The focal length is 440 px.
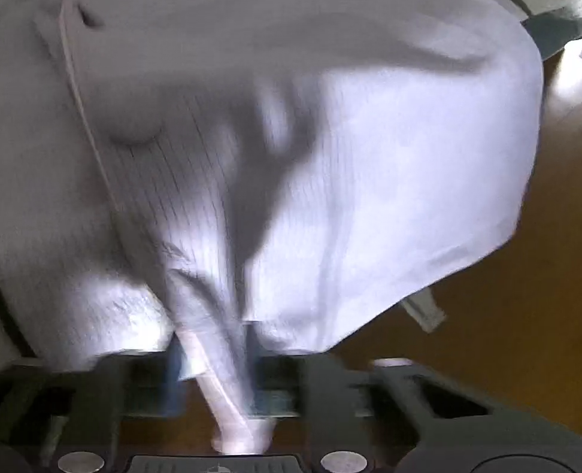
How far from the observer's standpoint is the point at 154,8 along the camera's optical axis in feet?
0.750

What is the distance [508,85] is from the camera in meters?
0.232

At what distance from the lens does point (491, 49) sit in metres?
0.232

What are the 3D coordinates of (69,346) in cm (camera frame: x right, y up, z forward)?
(-6.7, -3.5, 12.5)

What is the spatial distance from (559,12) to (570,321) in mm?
880

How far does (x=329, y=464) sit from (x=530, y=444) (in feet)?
0.109

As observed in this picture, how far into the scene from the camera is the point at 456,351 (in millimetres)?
904

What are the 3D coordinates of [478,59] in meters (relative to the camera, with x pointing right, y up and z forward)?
(0.108, 0.096, 0.223)

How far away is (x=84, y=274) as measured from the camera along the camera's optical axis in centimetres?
13.1

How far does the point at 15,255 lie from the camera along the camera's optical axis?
0.126 metres

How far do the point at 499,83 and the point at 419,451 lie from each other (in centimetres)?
22.5

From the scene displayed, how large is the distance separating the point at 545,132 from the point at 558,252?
521 mm

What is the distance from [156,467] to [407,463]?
0.035 metres

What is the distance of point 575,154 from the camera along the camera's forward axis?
1.308 metres

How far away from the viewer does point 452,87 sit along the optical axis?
0.664ft

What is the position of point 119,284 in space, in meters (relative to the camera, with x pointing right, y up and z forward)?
(-0.054, -0.015, 0.135)

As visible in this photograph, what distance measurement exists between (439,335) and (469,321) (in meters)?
0.083

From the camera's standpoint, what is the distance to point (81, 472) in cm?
5.1
